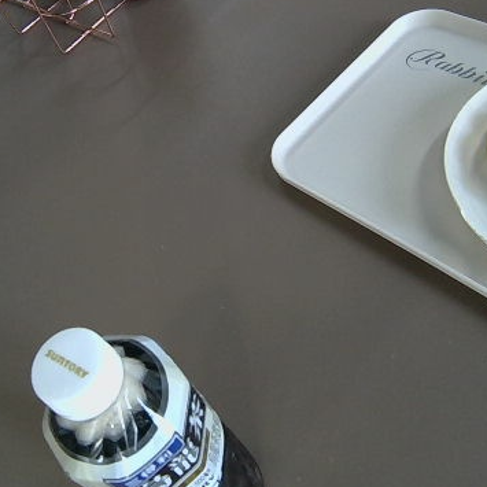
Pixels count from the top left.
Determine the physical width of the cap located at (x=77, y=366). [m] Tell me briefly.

Width-wise, the cap located at (x=77, y=366) comes in at 0.033 m.

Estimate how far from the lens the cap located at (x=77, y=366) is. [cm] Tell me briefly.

Along the camera's viewing axis, the cap located at (x=77, y=366) is 22.6 cm out.

